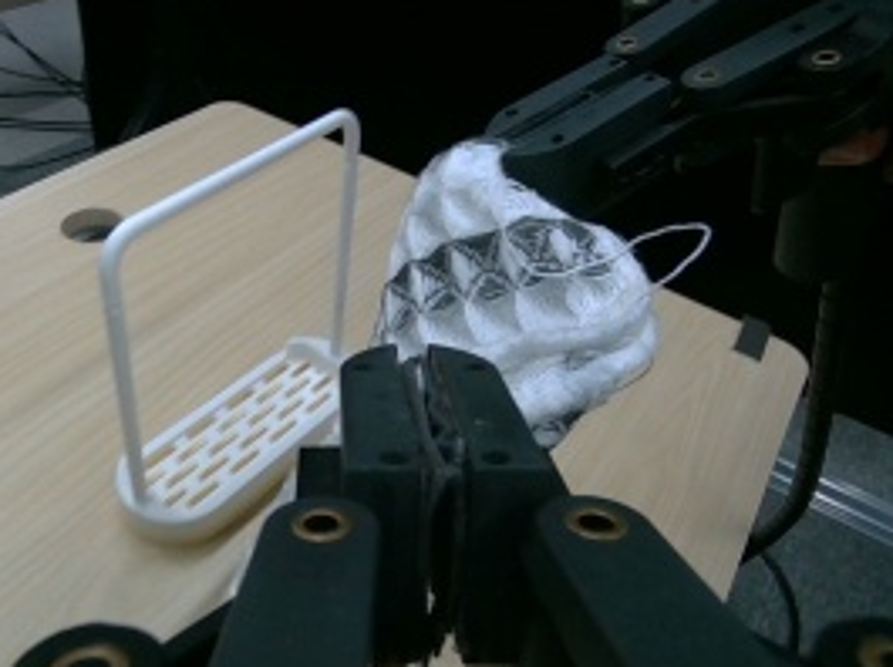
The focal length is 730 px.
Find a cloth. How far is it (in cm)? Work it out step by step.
Pixel: (524, 277)
Edge pixels: (402, 224), (642, 368)
Span in the image = √((642 − 402)² + (368 − 224)²) = 280 px
True span ≈ 5.9 cm
Depth = focal length × true span ÷ span in the image = 730 × 5.9 ÷ 280 = 15.4 cm
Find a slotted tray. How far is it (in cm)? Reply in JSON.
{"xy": [220, 432], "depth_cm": 43.2}
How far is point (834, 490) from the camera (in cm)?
127.0
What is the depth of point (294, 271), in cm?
56.8
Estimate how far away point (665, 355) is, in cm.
53.7
